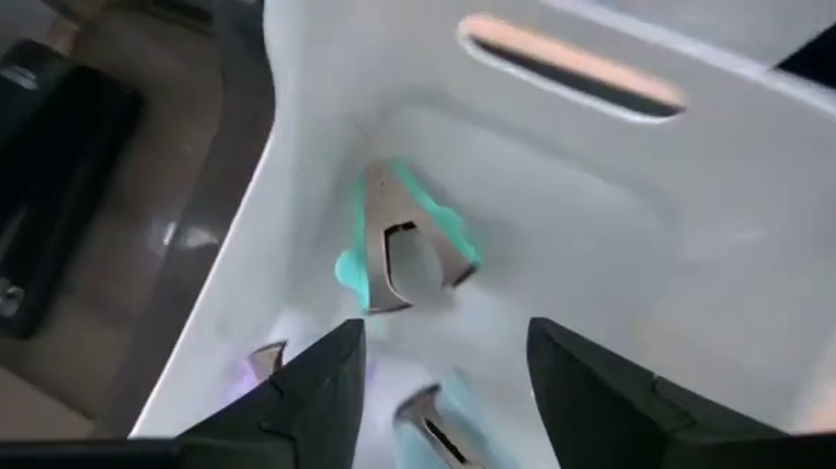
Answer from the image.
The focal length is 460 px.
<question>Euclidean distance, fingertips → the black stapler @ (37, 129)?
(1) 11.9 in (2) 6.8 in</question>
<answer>2</answer>
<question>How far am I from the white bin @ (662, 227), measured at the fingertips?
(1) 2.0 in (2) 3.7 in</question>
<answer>2</answer>
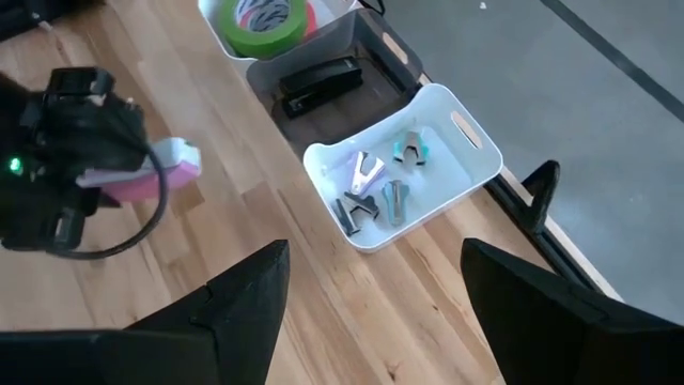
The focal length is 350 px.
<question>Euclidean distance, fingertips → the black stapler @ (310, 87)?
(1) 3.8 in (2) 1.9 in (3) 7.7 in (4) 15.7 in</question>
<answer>4</answer>
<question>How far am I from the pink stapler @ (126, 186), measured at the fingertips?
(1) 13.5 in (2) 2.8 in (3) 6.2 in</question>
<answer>1</answer>
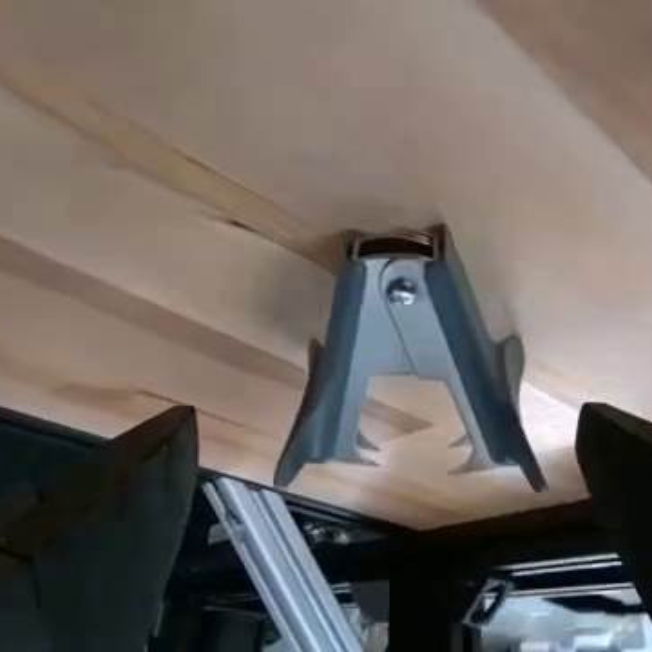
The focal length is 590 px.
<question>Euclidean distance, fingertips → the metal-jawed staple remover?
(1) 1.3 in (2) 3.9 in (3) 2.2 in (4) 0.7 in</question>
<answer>4</answer>
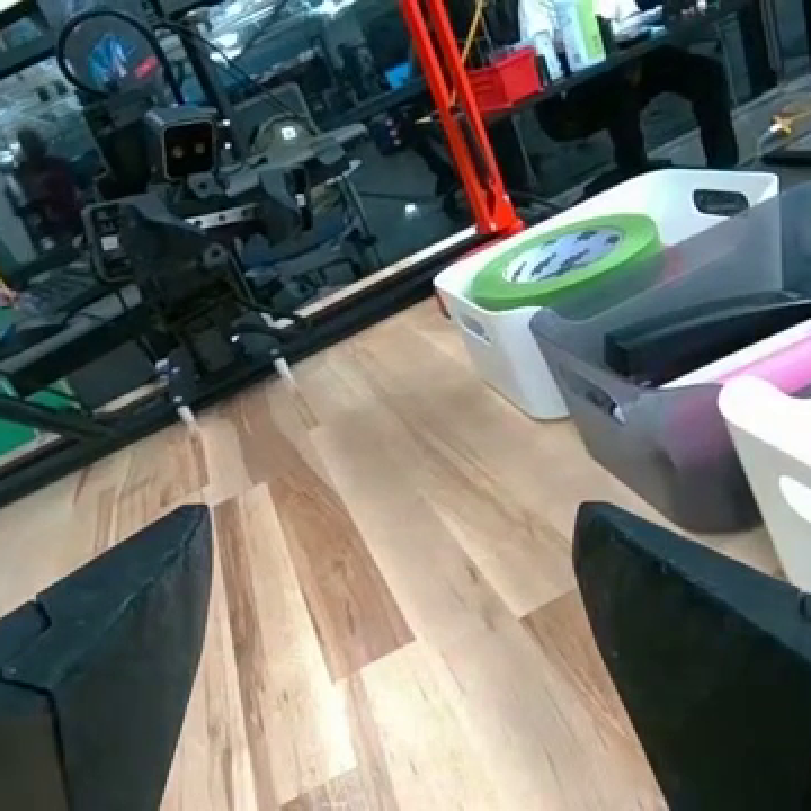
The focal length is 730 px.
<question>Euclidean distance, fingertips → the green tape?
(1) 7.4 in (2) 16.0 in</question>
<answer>2</answer>
